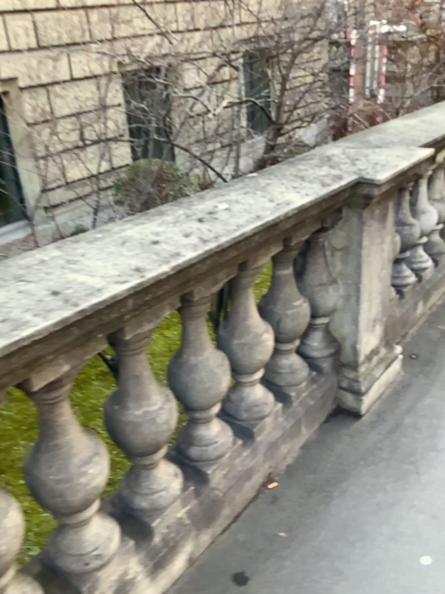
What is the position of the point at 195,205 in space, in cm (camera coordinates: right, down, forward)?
(-8, -26, 169)

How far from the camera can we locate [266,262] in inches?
80.3

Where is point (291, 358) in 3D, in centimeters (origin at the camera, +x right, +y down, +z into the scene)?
(26, 23, 221)

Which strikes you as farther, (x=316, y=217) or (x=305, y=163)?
(x=305, y=163)

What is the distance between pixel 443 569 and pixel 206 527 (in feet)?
2.40

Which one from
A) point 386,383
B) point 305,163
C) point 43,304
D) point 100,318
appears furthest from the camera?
point 386,383

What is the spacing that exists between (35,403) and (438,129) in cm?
213

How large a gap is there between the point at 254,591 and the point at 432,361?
5.10 ft

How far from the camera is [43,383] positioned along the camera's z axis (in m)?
1.27

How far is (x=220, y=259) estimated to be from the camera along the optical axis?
62.6 inches

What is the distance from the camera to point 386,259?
280cm

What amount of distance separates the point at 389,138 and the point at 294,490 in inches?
58.4

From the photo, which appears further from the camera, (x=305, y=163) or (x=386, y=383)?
(x=386, y=383)

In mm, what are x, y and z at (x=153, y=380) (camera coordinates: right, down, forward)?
(-234, 282, 2025)

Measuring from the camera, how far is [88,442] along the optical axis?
1474 millimetres

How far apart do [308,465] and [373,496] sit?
26cm

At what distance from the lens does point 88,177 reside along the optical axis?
8.54ft

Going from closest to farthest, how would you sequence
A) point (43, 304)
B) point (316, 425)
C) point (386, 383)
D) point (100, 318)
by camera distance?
point (43, 304) → point (100, 318) → point (316, 425) → point (386, 383)

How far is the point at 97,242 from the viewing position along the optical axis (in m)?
1.41

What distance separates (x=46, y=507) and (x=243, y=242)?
819 mm

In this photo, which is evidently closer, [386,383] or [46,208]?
[46,208]

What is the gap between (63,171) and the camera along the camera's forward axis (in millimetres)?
2527

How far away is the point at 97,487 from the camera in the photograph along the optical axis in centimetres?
149
